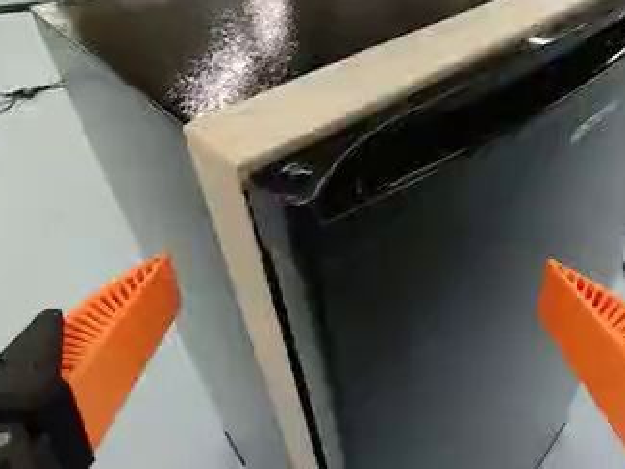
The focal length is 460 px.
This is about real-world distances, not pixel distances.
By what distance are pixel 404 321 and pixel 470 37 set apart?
0.554ft

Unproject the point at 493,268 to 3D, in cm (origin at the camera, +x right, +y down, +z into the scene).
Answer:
(11.6, 2.2, 29.2)

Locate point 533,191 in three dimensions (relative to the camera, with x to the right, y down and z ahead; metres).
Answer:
(0.138, -0.026, 0.274)

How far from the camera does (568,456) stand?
82.6 cm

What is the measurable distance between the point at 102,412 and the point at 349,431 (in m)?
0.17

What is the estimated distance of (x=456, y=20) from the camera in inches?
10.89

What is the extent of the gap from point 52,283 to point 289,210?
54.68 inches

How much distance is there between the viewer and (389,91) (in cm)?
21.0

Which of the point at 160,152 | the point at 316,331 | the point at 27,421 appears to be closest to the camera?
the point at 27,421

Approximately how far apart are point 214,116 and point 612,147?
0.31 m

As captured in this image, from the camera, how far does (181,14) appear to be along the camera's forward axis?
0.36m

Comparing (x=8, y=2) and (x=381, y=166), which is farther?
(x=8, y=2)

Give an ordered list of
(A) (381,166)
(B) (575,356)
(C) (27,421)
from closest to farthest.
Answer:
1. (C) (27,421)
2. (B) (575,356)
3. (A) (381,166)

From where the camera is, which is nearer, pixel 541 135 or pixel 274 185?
pixel 274 185

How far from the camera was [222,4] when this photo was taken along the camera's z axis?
36.4 centimetres

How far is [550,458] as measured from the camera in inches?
32.67

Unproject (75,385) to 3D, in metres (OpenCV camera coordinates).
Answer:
(-0.059, 0.037, 0.131)

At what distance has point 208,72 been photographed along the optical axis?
259 millimetres

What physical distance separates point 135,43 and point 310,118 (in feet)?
0.60

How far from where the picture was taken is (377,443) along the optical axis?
1.015ft

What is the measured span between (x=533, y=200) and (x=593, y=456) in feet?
2.50

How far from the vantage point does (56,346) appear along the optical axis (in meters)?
0.14

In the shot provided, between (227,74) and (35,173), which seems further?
(35,173)
